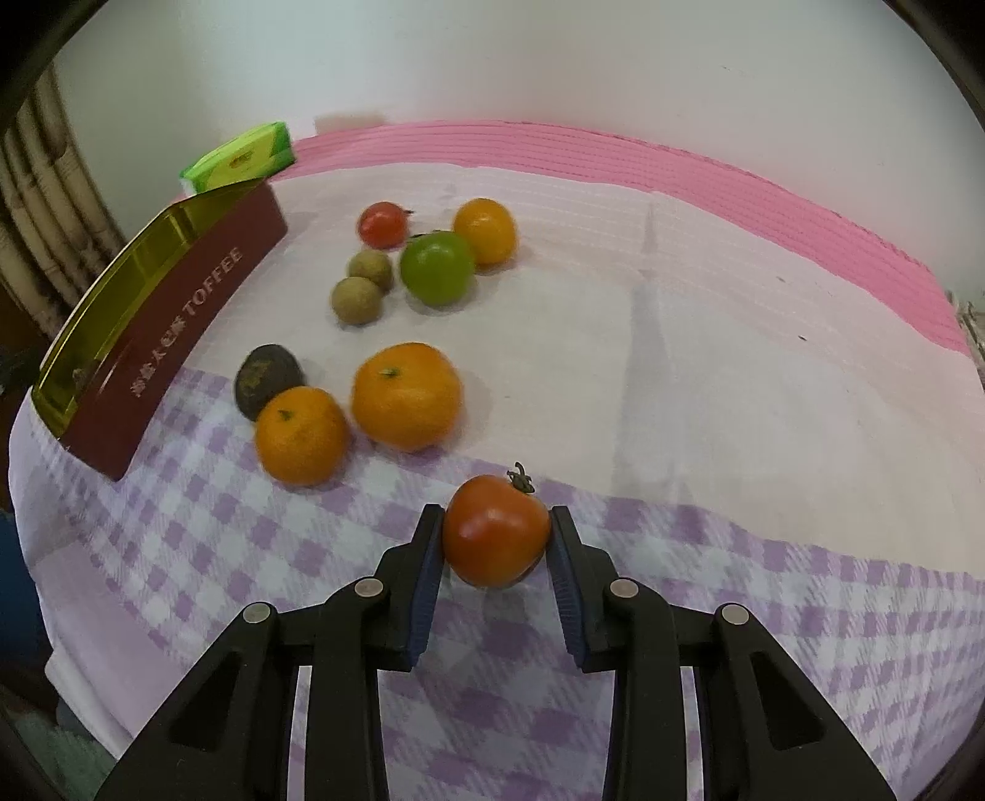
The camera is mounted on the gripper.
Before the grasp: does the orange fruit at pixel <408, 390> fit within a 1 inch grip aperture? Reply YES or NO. NO
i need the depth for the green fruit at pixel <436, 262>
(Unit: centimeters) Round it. ~16 centimeters
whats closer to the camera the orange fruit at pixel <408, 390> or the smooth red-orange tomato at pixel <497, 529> the smooth red-orange tomato
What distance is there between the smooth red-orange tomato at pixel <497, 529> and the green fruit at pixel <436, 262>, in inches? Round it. ~5 inches
